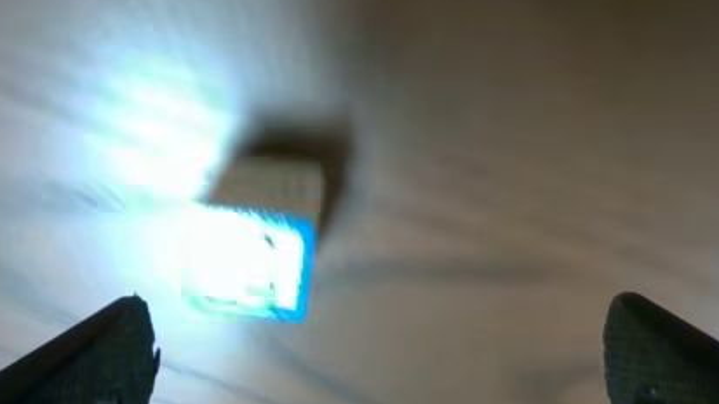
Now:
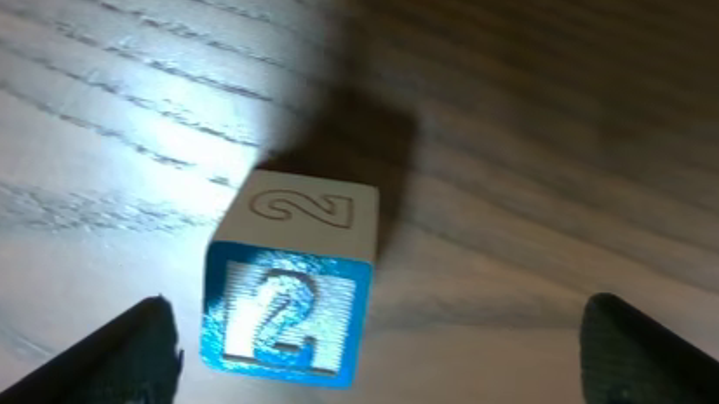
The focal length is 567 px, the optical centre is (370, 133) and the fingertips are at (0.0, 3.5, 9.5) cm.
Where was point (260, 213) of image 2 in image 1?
[234, 190]
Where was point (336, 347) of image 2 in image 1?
[293, 291]
